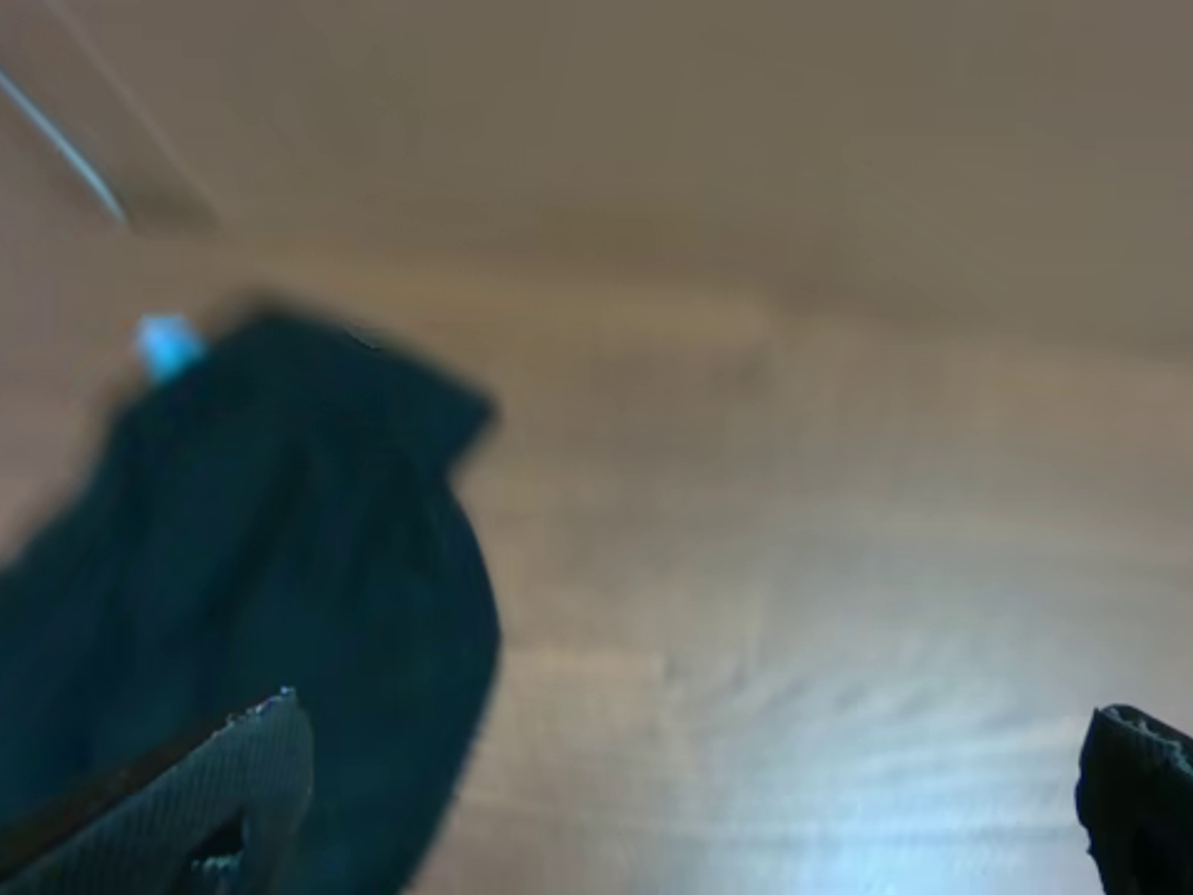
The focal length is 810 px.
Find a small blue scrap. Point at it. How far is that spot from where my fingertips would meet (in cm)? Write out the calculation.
Where the fingertips would meet: pixel (692, 735), depth ~ 9.5 cm
Small blue scrap: pixel (165, 344), depth ~ 49.0 cm
Forward = object depth - fingertip depth = 49.0 - 9.5 = 39.5 cm
Right of the fingertips ~ -32.7 cm
Down from the fingertips ~ -9.8 cm
Distance = sqrt(forward**2 + right**2 + down**2) = sqrt(39.5**2 + (-32.7)**2 + (-9.8)**2) = 52.2 cm
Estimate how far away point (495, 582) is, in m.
0.43
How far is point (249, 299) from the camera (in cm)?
51.9
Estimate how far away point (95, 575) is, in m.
0.41
